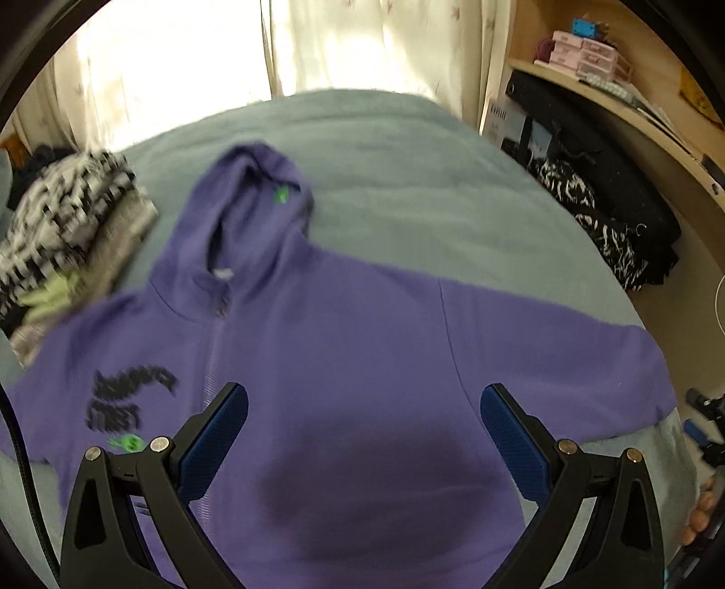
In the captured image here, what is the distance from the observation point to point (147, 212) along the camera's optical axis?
1.090 ft

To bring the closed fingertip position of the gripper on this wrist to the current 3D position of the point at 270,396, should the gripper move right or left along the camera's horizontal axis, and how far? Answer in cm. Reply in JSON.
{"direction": "left", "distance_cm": 7.1}

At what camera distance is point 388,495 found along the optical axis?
0.537 ft

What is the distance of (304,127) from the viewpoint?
53.6cm

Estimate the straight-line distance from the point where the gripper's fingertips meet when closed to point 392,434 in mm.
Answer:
86

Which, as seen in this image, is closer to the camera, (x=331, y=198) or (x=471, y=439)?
(x=471, y=439)

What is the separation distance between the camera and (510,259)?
12.10 inches

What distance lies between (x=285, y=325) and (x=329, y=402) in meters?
0.08

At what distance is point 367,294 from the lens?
0.27m

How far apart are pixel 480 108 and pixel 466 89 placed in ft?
0.38

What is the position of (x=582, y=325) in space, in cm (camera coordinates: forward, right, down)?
(24.4, 25.3, 2.0)

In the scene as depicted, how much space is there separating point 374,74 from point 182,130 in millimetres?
697

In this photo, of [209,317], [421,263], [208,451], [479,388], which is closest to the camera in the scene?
[208,451]

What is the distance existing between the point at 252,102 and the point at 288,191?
2.654 ft

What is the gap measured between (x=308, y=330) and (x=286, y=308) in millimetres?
32

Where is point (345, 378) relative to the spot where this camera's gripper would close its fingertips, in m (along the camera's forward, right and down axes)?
(0.086, -0.012, 0.020)

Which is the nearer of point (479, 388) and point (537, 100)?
point (479, 388)

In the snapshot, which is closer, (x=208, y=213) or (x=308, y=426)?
(x=308, y=426)

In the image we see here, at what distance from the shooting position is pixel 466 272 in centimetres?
29.3

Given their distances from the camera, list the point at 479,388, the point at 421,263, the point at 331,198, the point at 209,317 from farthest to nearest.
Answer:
the point at 331,198 → the point at 421,263 → the point at 209,317 → the point at 479,388

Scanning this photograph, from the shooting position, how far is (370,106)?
62.5 cm

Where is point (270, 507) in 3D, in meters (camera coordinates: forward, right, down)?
(0.156, -0.065, 0.143)

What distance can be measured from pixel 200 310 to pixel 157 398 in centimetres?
9.9

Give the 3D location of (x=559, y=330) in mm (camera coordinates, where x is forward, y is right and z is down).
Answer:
(241, 210, 24)

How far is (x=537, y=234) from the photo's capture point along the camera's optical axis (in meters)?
0.34

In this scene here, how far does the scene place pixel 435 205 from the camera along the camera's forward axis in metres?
0.36

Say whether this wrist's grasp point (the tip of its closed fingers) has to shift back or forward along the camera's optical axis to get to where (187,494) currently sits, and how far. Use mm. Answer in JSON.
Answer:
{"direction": "back", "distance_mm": 76}
